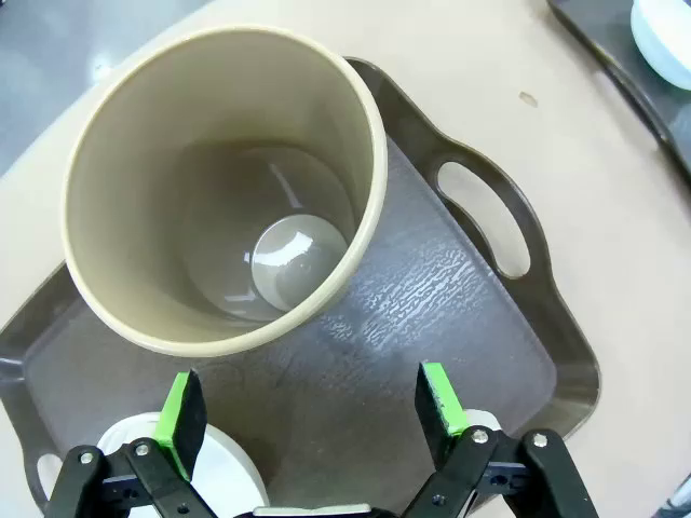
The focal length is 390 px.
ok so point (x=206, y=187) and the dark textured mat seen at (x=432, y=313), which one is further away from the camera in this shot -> dark textured mat seen at (x=432, y=313)
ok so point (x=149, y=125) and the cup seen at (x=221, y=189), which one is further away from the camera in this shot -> cup seen at (x=221, y=189)
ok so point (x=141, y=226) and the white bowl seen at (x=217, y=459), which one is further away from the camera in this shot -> white bowl seen at (x=217, y=459)
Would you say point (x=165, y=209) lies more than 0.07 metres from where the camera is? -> Yep.
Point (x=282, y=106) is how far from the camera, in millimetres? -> 126
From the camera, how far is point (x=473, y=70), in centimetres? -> 26
